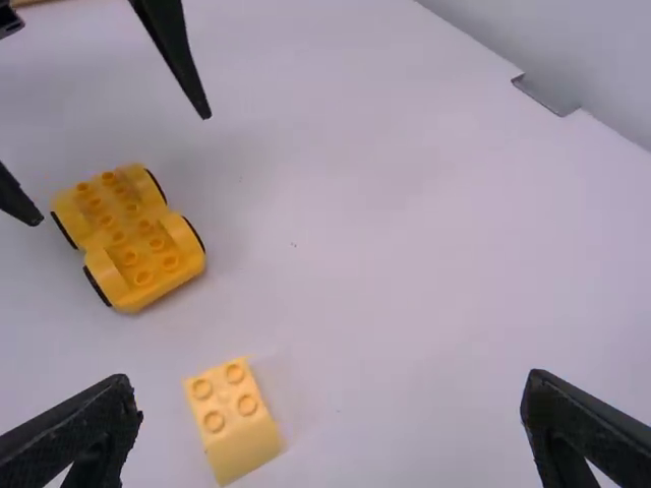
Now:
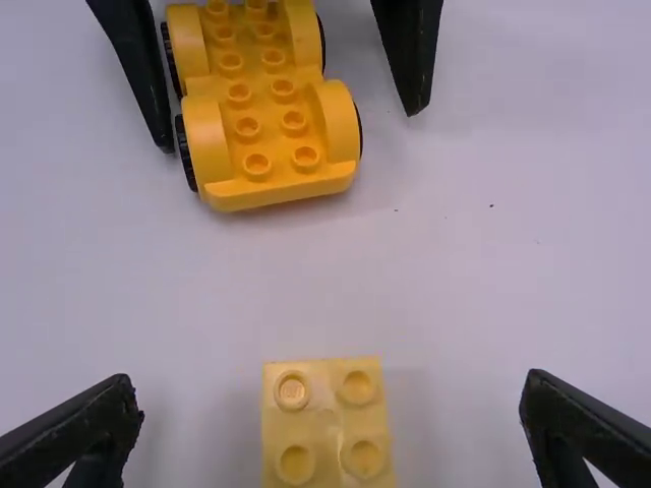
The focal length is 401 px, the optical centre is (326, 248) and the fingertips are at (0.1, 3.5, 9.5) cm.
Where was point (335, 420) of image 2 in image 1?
[227, 392]
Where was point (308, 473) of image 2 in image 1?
[220, 421]
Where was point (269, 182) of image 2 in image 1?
[154, 284]
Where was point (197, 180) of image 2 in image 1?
[110, 299]
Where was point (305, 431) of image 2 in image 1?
[213, 404]
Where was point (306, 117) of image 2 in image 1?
[163, 238]
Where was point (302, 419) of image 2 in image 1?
[210, 399]
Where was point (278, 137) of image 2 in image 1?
[150, 257]
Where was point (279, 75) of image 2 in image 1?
[139, 218]
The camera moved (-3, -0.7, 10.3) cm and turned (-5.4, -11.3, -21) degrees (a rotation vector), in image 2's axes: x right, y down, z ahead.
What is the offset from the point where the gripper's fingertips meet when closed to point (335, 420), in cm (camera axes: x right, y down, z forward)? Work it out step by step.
Same point in image 1: (227, 392)
Lens distortion: small
With the camera's turn undone = (227, 392) rotated by (5.4, 11.3, 21) degrees = (273, 319)
Shift in y = 319 - 420 = -101 px
Pixels from centre = 319 - 248 = 71 px
Depth = (focal length · move down - pixels from centre · move ahead) / shift = (401 · (-0.7) - 71 · 10.3) / (-101) = (-280.7 - 731.3) / (-101) = -1012 / (-101) = 10.0 cm
Right of the camera = (x - centre x) · depth / focal length = (335 - 326) · 10.0 / 401 = 0.2 cm
Down from the camera = (y - centre y) · depth / focal length = (420 - 248) · 10.0 / 401 = 4.3 cm
From the fingertips = (right, down, depth) - fingertips = (0.2, 4.3, 10.0) - (0.1, 3.5, 9.5) = (0.1, 0.8, 0.5) cm
Between the fingers? yes
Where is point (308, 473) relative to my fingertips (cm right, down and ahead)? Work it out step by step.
Same point in image 1: (220, 421)
Lens distortion: small
With the camera's turn undone = (220, 421) rotated by (5.4, 11.3, 21) degrees = (258, 341)
Shift in y = 341 - 473 = -132 px
Pixels from centre = 341 - 248 = 93 px
Depth = (focal length · move down - pixels from centre · move ahead) / shift = (401 · (-0.7) - 93 · 10.3) / (-132) = (-280.7 - 957.9) / (-132) = -1238.6 / (-132) = 9.4 cm
Right of the camera = (x - centre x) · depth / focal length = (308 - 326) · 9.4 / 401 = -0.4 cm
Down from the camera = (y - centre y) · depth / focal length = (473 - 248) · 9.4 / 401 = 5.3 cm
From the fingertips = (right, down, depth) - fingertips = (-0.4, 5.3, 9.4) - (0.1, 3.5, 9.5) = (-0.5, 1.8, -0.1) cm
Between the fingers? maybe
